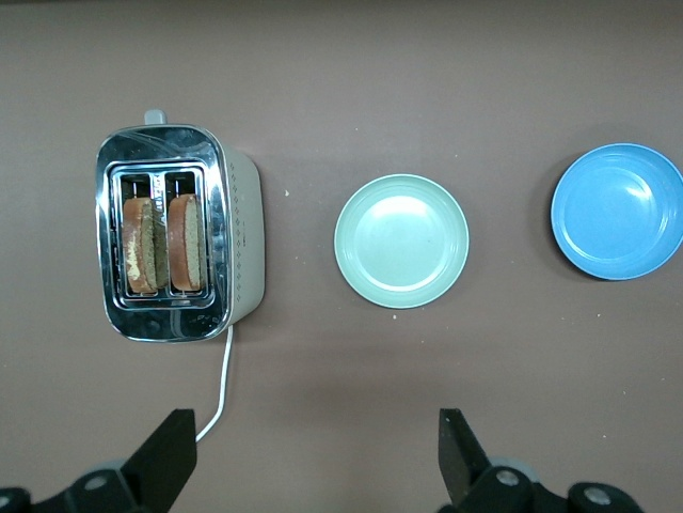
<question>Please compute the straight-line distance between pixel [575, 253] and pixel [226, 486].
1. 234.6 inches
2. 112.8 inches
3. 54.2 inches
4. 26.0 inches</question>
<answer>4. 26.0 inches</answer>
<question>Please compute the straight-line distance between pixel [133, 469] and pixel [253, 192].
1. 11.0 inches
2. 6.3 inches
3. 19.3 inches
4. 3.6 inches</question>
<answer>3. 19.3 inches</answer>
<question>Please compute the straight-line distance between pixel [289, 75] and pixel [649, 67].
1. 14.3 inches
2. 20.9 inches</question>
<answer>2. 20.9 inches</answer>
